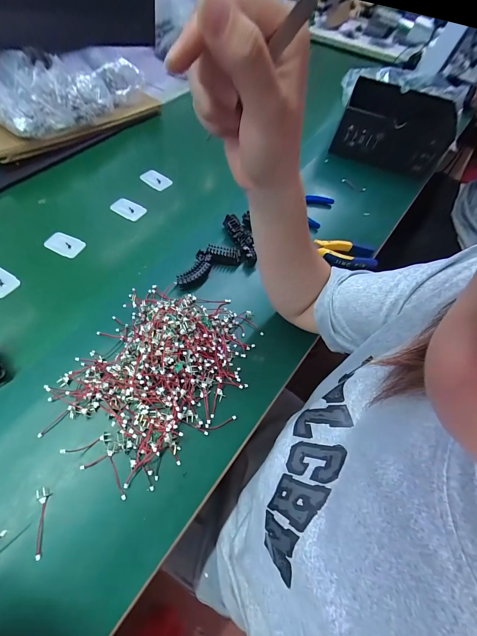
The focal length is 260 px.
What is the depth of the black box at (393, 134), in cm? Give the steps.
Edge pixels: (344, 111), (453, 142)
Physical span ≈ 27.2 cm
Span in the image = sqrt((453 - 344)^2 + (142 - 111)^2) = 113 px
Distance = focal length * physical span / span in the image = 260 * 27.2 / 113 = 62.6 cm
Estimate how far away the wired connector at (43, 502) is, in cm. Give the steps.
Edge pixels: (43, 487), (41, 558)
Physical span ≈ 8.0 cm
Span in the image = sqrt((43 - 41)^2 + (558 - 487)^2) = 71 px
Distance = focal length * physical span / span in the image = 260 * 8.0 / 71 = 29.3 cm
